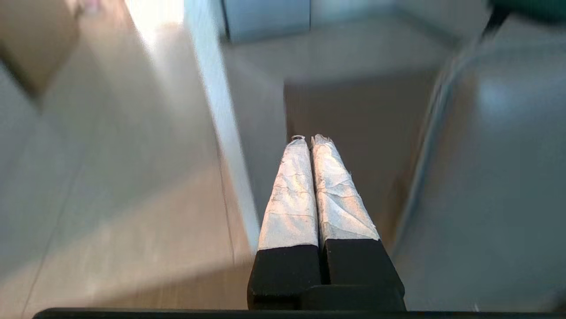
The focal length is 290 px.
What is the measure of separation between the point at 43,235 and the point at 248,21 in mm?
1823

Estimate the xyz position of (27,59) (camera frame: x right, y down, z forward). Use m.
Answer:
(-1.555, -0.627, 1.745)

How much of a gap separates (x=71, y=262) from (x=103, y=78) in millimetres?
1437

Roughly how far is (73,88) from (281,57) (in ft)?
4.575

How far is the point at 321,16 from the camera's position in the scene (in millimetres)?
2364

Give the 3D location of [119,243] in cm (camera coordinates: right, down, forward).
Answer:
(-57.0, 28.4, 100.1)

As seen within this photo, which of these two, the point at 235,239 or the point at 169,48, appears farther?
the point at 169,48

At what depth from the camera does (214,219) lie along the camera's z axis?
106.3cm

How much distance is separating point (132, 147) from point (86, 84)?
0.878 meters

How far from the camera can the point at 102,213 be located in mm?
1099

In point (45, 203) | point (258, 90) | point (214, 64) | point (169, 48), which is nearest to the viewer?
point (214, 64)

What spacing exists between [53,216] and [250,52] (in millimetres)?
1597

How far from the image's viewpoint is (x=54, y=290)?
2.924 ft

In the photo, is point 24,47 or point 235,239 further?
point 24,47

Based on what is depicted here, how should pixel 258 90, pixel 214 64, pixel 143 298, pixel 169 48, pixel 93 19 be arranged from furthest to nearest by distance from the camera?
pixel 93 19 > pixel 169 48 > pixel 258 90 > pixel 143 298 > pixel 214 64

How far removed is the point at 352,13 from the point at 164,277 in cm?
240.6

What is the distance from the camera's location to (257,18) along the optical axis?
214.5cm

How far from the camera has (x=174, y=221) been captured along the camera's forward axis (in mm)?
1060

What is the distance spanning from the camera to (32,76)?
5.773ft

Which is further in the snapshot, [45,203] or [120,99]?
[120,99]

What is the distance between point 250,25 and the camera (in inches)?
85.48

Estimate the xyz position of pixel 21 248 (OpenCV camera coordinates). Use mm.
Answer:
(-923, 302, 1008)

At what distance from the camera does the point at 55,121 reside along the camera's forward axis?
5.197 ft
